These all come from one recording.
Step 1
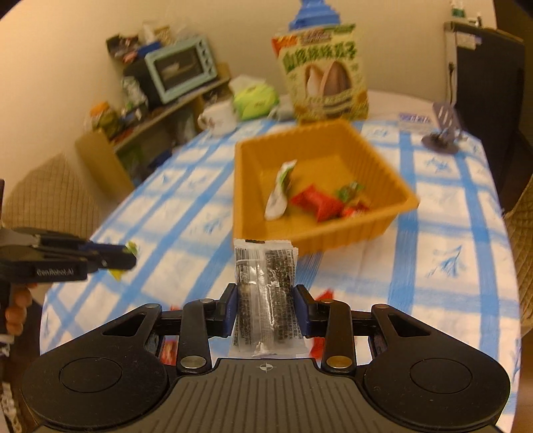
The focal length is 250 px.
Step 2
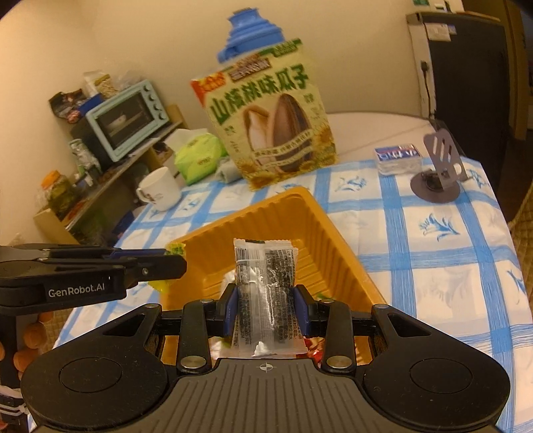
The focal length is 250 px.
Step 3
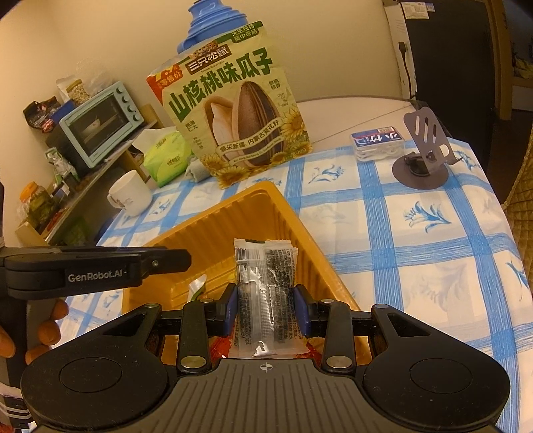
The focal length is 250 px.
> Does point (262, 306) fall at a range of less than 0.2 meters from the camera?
yes
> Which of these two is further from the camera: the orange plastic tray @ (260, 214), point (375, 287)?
the orange plastic tray @ (260, 214)
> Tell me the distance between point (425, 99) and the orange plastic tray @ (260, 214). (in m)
~0.661 meters
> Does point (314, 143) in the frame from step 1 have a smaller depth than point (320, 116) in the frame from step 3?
yes
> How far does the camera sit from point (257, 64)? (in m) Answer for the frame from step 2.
~0.334 meters
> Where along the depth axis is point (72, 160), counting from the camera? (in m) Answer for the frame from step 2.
~0.995 meters
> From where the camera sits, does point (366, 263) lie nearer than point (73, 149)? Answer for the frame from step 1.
yes
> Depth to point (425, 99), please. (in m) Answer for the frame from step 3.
~0.558 meters
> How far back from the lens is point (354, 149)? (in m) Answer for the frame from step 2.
~0.490 meters
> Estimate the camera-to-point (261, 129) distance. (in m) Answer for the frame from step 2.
~0.411 meters
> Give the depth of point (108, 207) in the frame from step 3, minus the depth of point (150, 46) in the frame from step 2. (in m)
0.309 meters
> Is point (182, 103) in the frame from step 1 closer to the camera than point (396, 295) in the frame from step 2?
no
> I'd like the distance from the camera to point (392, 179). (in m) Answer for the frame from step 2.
~0.380 meters
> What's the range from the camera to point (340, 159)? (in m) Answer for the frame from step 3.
~0.389 meters
